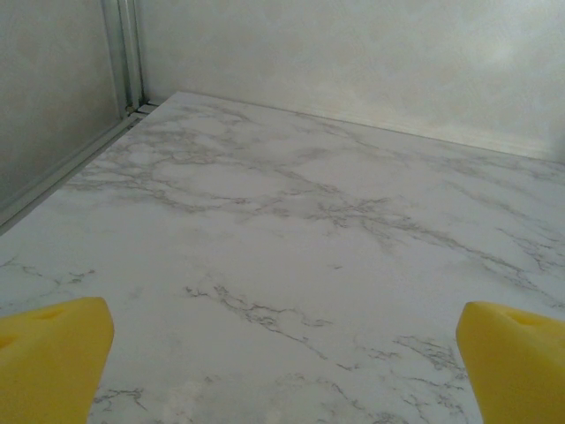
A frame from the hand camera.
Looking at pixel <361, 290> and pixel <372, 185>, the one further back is pixel <372, 185>.
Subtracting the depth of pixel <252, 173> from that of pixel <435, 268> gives -76 mm.
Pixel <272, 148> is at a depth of 397 mm.
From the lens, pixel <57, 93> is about 360 mm away.
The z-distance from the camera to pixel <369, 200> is 339 mm.
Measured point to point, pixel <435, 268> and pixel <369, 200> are 93 mm apart.
